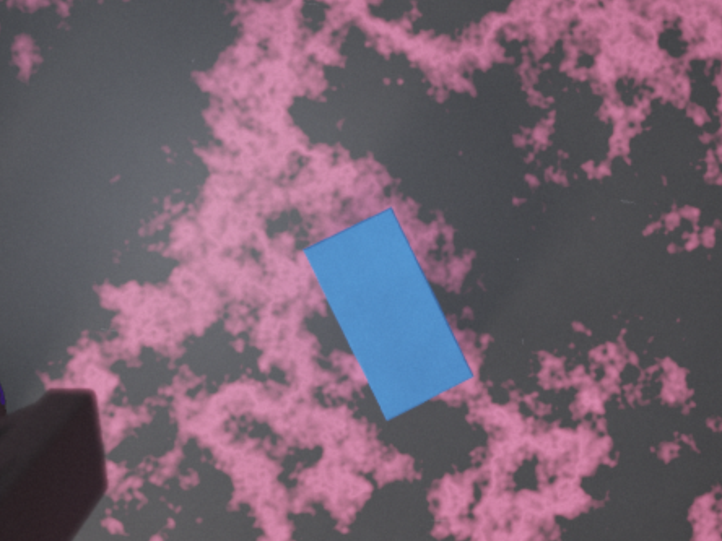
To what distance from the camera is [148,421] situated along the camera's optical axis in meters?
0.382

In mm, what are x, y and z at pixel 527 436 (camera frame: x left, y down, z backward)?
(-72, 71, -382)

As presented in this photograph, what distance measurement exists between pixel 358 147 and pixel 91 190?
11.0 cm

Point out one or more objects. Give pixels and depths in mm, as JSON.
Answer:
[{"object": "box", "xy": [389, 312], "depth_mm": 332}]

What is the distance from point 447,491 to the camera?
1.255 ft

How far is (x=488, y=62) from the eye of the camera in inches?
14.93

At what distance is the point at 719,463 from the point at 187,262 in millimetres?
245

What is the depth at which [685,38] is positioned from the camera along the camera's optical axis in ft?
1.244

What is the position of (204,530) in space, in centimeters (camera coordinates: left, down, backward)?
(6.4, 10.8, -38.2)

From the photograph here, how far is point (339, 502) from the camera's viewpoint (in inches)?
15.05

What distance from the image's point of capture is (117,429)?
0.382 m

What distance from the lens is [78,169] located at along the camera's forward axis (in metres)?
0.380

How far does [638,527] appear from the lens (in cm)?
38.3
